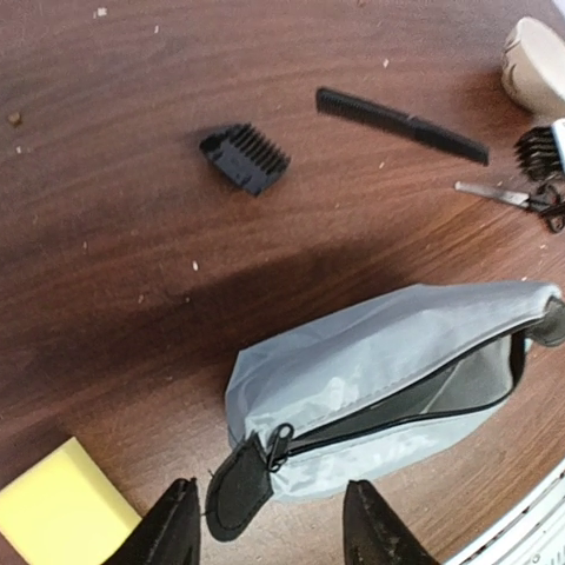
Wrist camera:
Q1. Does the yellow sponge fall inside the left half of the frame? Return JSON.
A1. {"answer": "yes"}

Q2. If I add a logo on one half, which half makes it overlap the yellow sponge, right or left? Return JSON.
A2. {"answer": "left"}

